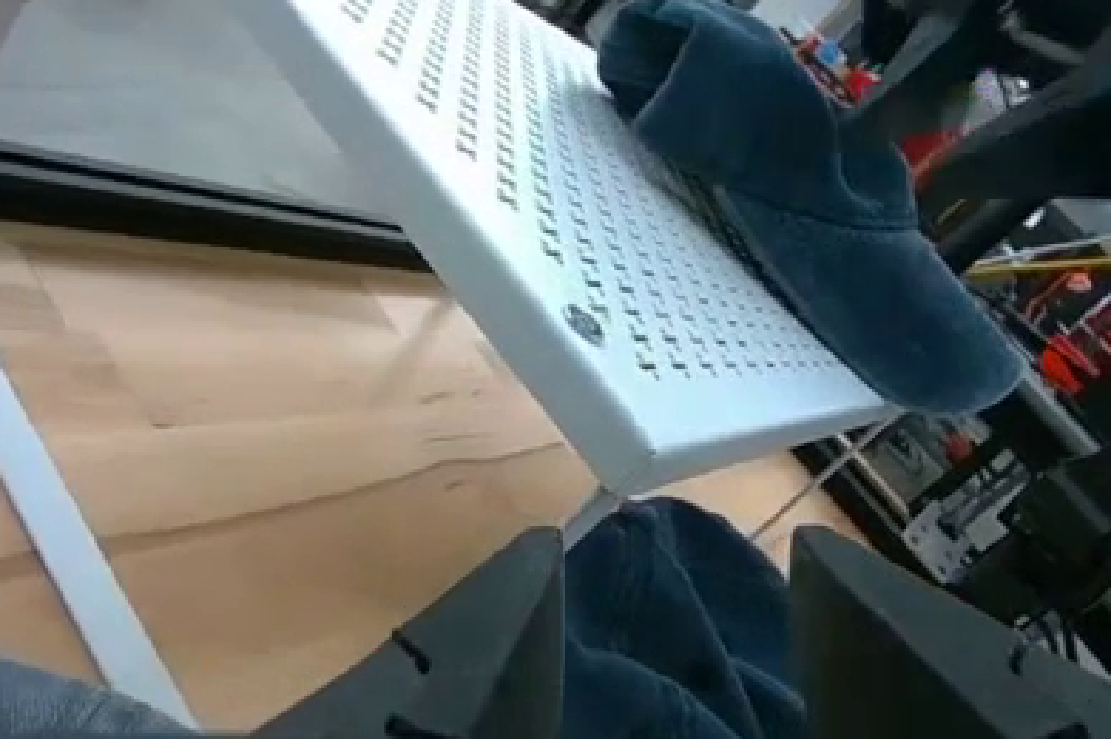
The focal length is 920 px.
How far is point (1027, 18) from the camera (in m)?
0.318
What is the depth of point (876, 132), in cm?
31.4
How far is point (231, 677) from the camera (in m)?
0.252
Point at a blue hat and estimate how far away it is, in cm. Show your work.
Location: (731, 112)
Edge pixels: (630, 4), (1000, 397)
Size in pixels = √((1000 - 630)² + (397 - 4)²) = 540 px
Actual size ≈ 19.4 cm
Distance = focal length · actual size / size in pixels = 920 · 19.4 / 540 = 33.1 cm
